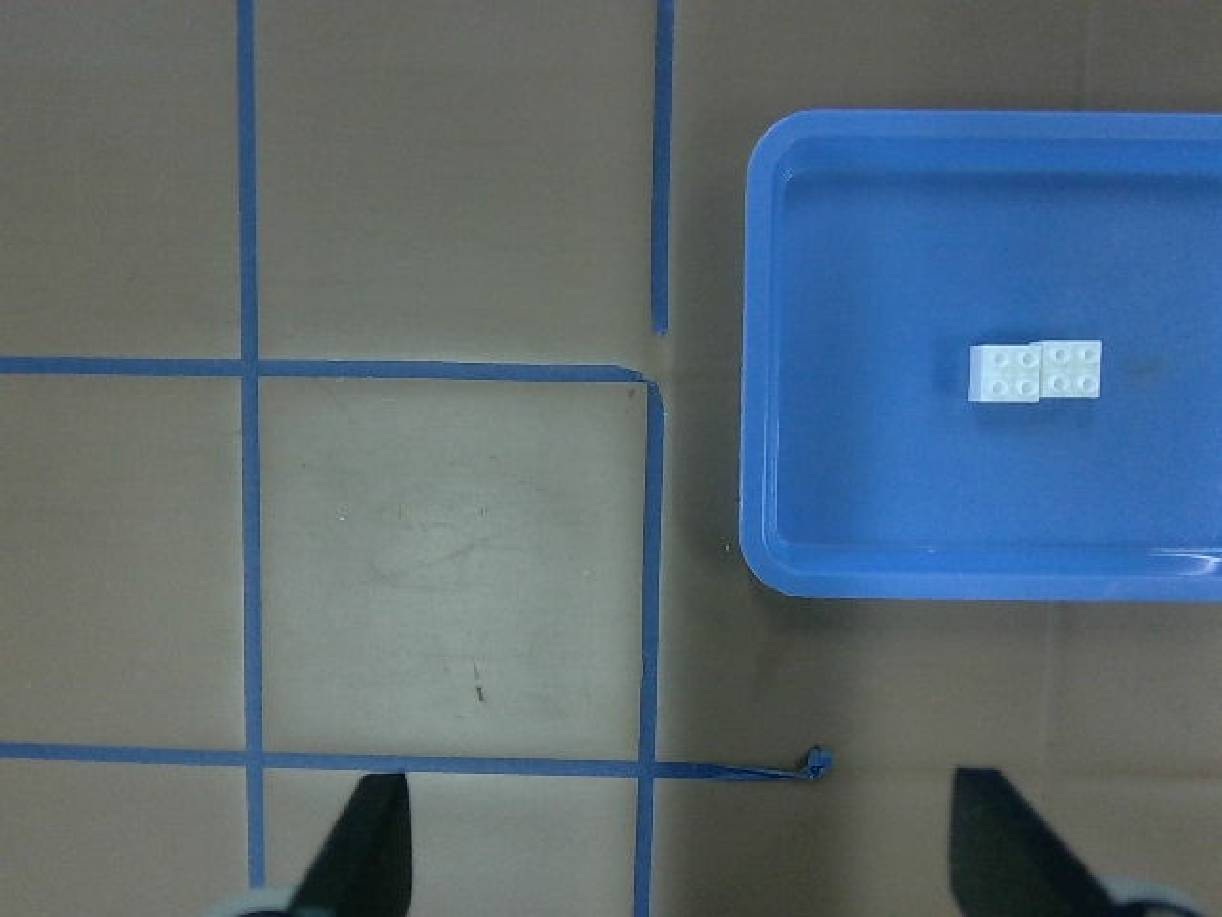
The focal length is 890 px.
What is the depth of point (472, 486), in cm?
52.8
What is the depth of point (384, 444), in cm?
52.6
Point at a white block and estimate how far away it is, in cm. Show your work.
Position in the image: (1003, 373)
Endpoints: (970, 373), (1039, 373)
Size in the image = 1039 - 970 = 69 px
Physical size ≈ 3.7 cm
Distance = focal length · physical size / size in the image = 890 · 3.7 / 69 = 47.7 cm
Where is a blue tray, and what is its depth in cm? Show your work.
Position in the image: (913, 237)
Endpoints: (981, 113), (981, 597)
Size in the image = 597 - 113 = 484 px
Physical size ≈ 26.1 cm
Distance = focal length · physical size / size in the image = 890 · 26.1 / 484 = 48.0 cm
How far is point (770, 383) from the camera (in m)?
0.513
